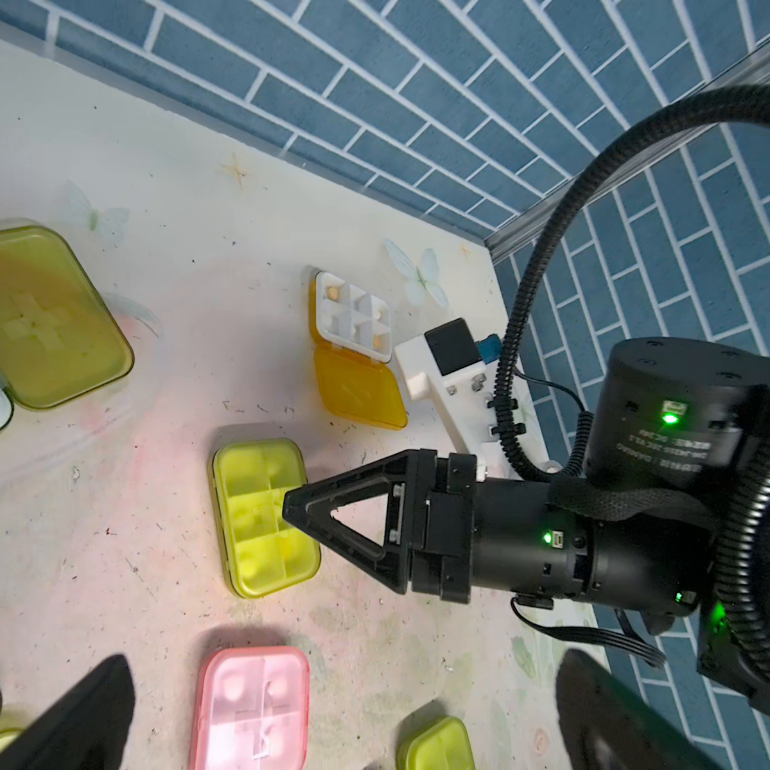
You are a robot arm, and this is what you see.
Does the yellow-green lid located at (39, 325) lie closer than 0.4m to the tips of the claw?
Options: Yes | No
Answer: Yes
